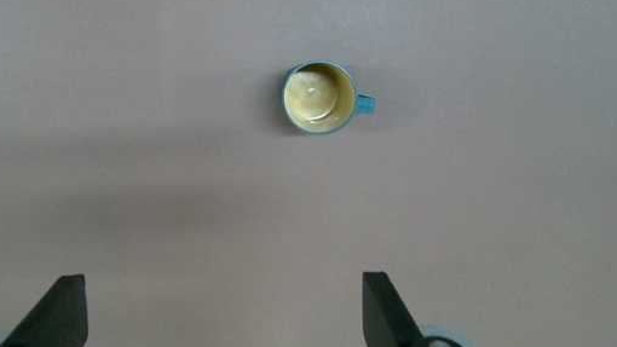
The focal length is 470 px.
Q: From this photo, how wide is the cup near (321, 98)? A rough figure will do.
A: 92 mm.
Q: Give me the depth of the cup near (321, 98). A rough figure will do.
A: 602 mm.
